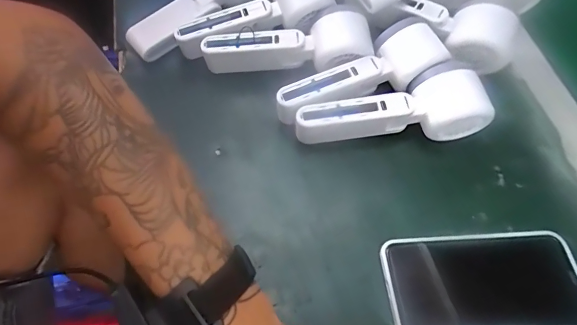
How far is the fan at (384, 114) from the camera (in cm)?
36.5
